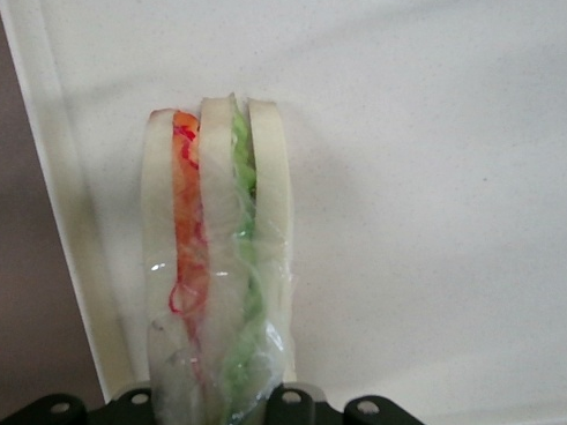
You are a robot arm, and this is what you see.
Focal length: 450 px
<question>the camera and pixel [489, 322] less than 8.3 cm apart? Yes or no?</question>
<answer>no</answer>
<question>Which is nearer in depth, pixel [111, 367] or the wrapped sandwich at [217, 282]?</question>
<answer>wrapped sandwich at [217, 282]</answer>
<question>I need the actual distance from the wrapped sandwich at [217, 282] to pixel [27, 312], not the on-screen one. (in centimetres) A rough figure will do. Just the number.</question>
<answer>13</answer>
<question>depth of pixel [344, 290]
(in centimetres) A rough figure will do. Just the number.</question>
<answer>20</answer>
